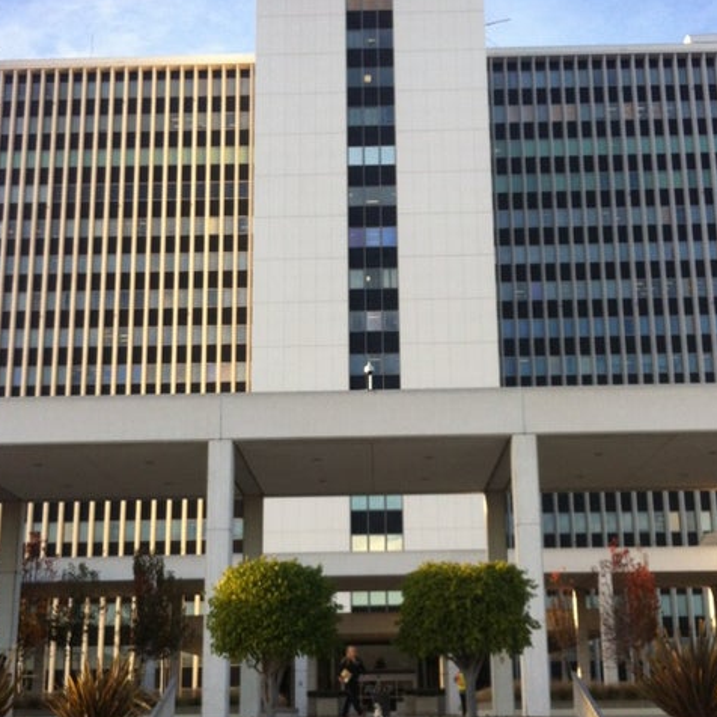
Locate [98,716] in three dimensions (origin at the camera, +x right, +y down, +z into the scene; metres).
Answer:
(-3.81, 5.24, 16.18)

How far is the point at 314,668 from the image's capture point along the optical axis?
4866 centimetres

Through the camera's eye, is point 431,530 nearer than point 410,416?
No

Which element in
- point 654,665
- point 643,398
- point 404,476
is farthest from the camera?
point 404,476

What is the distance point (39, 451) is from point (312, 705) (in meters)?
13.7

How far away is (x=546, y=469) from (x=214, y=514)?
9.51 meters

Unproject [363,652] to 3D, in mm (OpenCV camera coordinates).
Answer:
(280, 15652, 58765)

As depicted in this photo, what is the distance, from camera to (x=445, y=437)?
2545 centimetres

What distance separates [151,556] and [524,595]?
21.5m

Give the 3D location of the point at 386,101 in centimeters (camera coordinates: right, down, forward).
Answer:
(170, -1567, 6848)

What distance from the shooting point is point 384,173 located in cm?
6753

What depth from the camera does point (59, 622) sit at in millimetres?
42338

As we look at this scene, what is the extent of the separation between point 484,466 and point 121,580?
744 inches

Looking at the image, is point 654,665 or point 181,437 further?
point 181,437

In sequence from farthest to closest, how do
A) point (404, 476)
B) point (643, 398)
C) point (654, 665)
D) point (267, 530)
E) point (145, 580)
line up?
point (267, 530) → point (145, 580) → point (404, 476) → point (643, 398) → point (654, 665)

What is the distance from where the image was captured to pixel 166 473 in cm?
2931

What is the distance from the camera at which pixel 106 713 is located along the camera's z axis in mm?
16197

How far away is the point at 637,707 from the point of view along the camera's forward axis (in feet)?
108

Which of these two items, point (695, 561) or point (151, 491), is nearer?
point (151, 491)

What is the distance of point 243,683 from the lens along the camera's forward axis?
93.3ft

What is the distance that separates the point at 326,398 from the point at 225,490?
309cm

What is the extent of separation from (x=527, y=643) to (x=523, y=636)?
18 cm

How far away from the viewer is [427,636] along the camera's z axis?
1832 centimetres
